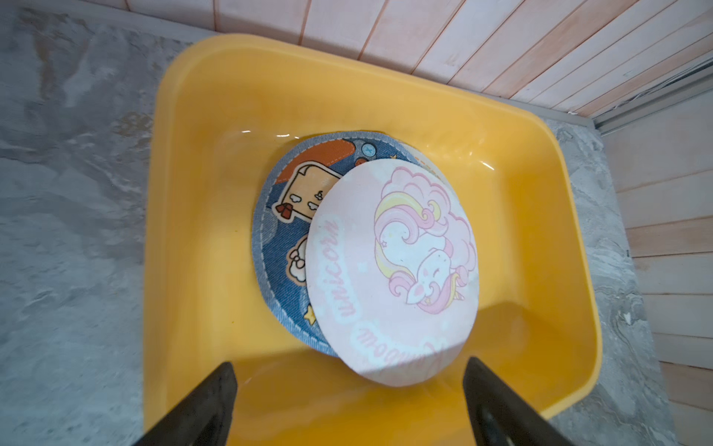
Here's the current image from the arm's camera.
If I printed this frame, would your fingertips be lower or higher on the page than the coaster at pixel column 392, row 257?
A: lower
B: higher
A: lower
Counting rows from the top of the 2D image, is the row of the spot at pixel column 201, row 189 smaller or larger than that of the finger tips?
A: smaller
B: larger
A: smaller
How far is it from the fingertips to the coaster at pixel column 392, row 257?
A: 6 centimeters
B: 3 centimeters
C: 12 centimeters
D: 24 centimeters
C: 12 centimeters
